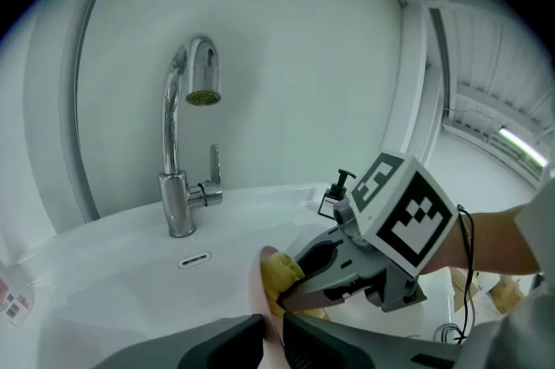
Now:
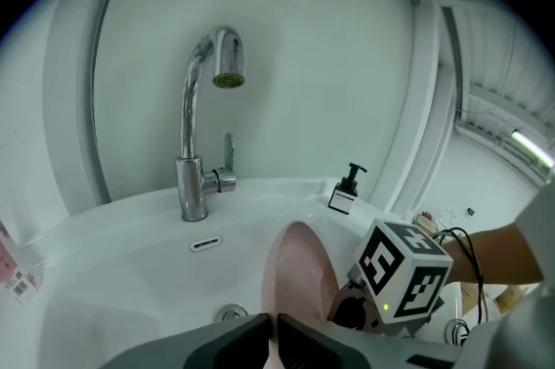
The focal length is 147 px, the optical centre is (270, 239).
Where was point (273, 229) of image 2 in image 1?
[262, 241]
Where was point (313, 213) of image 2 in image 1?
[303, 221]
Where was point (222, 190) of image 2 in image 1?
[208, 204]
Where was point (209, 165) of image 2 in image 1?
[195, 178]
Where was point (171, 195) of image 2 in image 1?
[157, 210]
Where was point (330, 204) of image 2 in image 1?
[320, 211]
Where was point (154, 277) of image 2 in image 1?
[144, 295]
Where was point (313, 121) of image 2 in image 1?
[300, 127]
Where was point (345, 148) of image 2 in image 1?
[334, 153]
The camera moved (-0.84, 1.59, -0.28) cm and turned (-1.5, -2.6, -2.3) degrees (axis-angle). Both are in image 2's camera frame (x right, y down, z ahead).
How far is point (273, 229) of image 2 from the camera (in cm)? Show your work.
Same point in image 1: (262, 241)
Lens distortion: small
With the camera's turn undone = (262, 241) rotated by (1.5, 2.6, 2.3) degrees = (269, 237)
Shift in y = 237 - 229 = 8 px, too small to triangulate
Depth ~ 31.0 cm
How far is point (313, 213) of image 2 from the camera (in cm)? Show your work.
Same point in image 1: (303, 221)
Lens distortion: small
With the camera's turn undone = (303, 221) rotated by (1.5, 2.6, 2.3) degrees = (311, 218)
Shift in y = 218 - 213 = 5 px, too small to triangulate
Depth ~ 36.0 cm
